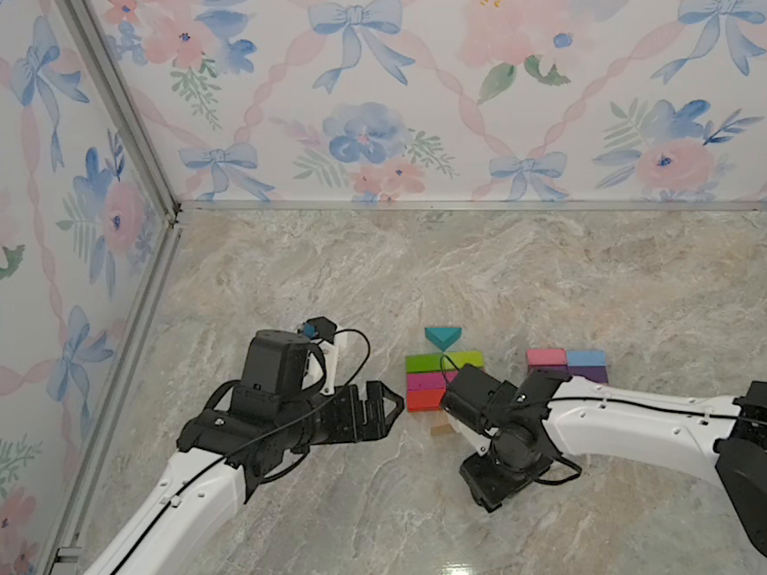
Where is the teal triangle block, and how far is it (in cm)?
(441, 338), 102.3 cm
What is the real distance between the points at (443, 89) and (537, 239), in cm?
32.1
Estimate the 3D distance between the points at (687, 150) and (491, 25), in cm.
44.8
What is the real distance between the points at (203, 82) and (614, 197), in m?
0.775
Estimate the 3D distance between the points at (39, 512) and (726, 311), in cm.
108.1
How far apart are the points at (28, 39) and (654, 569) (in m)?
1.081
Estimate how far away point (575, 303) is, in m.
1.094
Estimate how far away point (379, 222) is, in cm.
121.0
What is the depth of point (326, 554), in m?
0.838
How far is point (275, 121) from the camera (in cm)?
112.4
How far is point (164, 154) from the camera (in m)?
1.178
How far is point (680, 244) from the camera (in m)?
1.181
